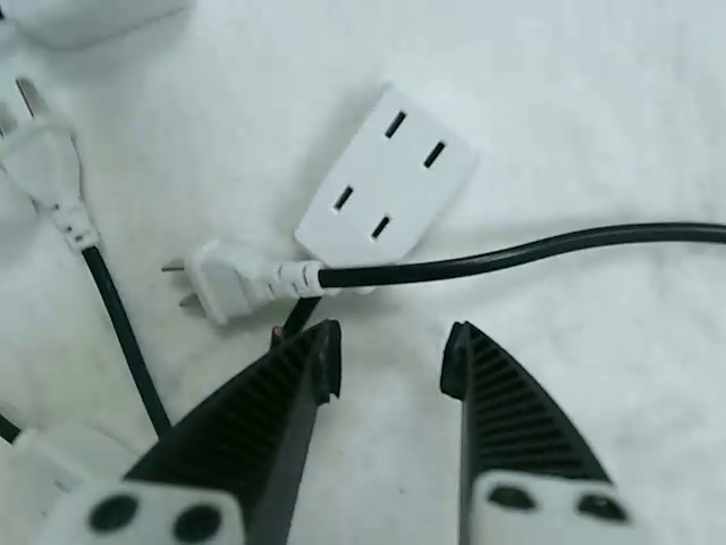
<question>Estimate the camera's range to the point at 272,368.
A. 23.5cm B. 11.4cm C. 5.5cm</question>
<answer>B.</answer>
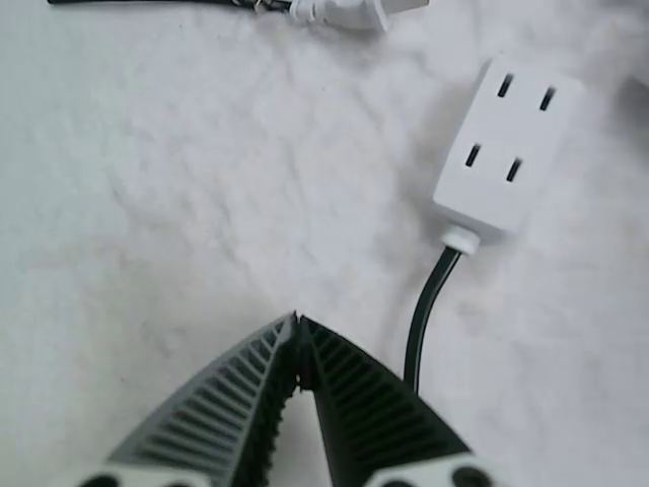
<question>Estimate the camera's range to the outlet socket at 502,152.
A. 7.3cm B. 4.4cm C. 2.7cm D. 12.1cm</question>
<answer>D.</answer>
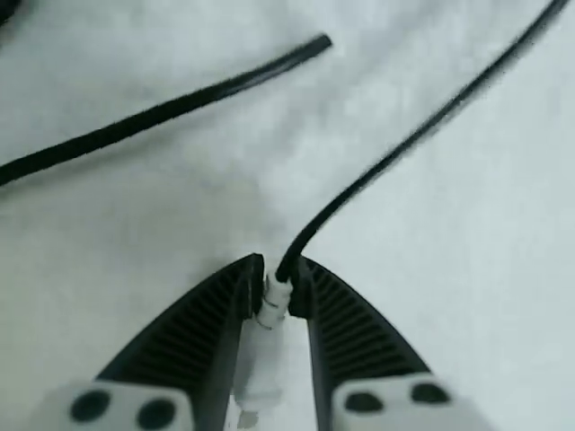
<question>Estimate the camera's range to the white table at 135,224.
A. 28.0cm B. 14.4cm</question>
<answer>B.</answer>
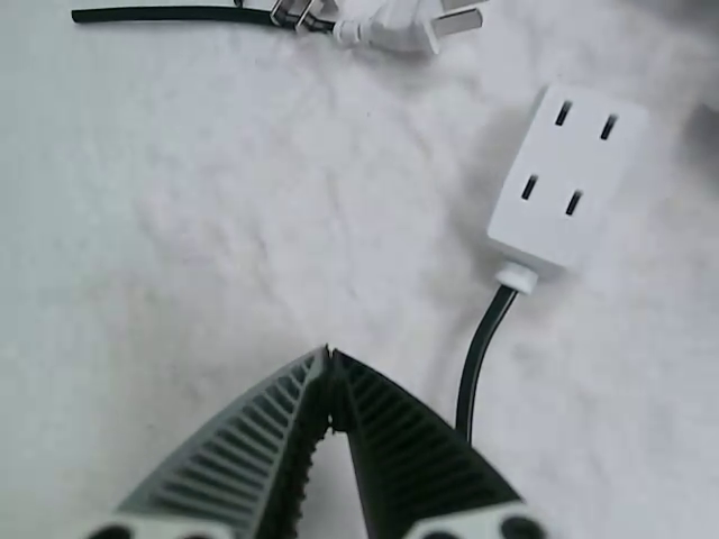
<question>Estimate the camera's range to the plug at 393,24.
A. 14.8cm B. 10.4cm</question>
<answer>A.</answer>
